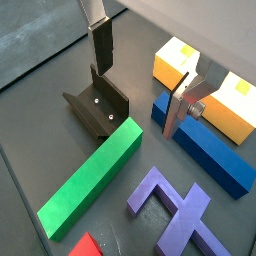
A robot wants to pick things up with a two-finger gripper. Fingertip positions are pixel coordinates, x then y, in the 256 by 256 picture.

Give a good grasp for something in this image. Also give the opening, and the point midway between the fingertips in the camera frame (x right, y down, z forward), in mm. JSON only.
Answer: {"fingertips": [[83, 157], [111, 199]], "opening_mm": 82, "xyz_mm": [-52, 68, 285]}

